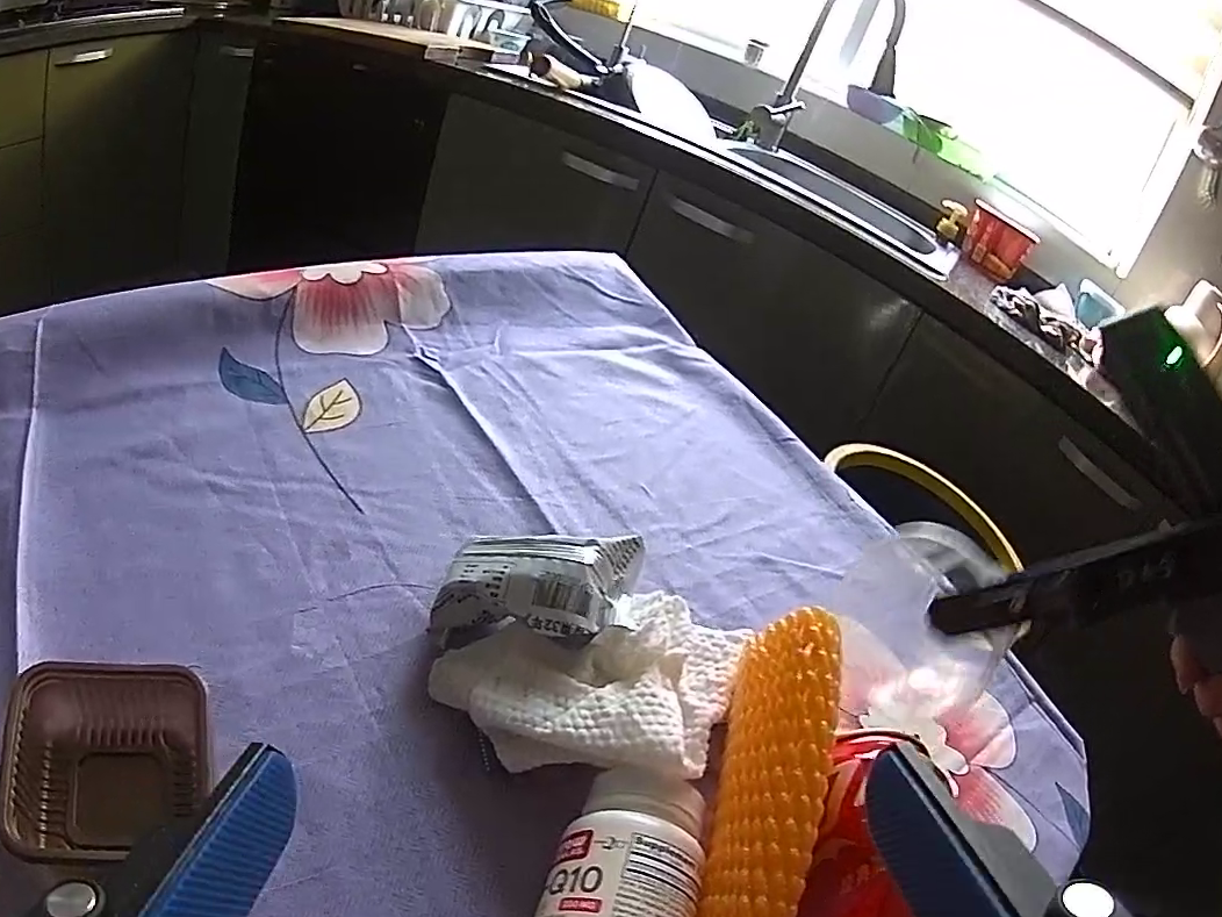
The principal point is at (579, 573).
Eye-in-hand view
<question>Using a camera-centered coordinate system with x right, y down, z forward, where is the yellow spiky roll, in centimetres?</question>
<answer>(5.1, 7.9, 18.2)</answer>
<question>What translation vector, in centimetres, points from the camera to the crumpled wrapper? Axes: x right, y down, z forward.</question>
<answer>(-1.5, 1.3, 25.2)</answer>
